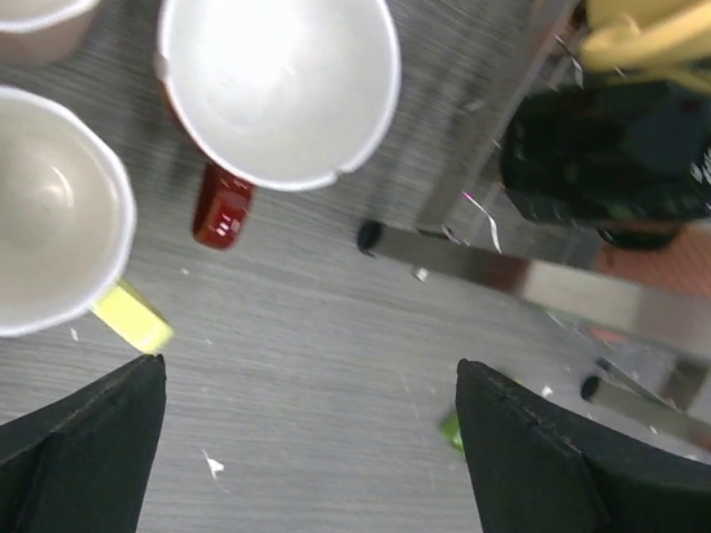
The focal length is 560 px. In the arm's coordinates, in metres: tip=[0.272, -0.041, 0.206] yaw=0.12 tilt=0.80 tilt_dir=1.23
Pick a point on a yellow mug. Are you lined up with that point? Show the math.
Yellow mug: at (675, 22)
Where the gripper would land if it went straight down: (174, 273)
Offset right in the picture ≈ 0.235 m
Offset up in the picture ≈ 0.132 m
Picture right, in the arm's axes = (cos(yaw), sin(yaw)) = (cos(0.12), sin(0.12)) = (0.993, 0.120)
Picture up, in the arm's axes = (-sin(yaw), cos(yaw)) = (-0.120, 0.993)
Move = offset right * picture right + offset up * picture up = 0.235 * (0.993, 0.120) + 0.132 * (-0.120, 0.993) = (0.218, 0.159) m
New position = tip + move = (0.272, -0.041) + (0.218, 0.159) = (0.490, 0.118) m
Distance to move = sqrt(0.218^2 + 0.159^2) = 0.270 m
Lined up (within 0.02 m)? 0.270 >= 0.02, so no
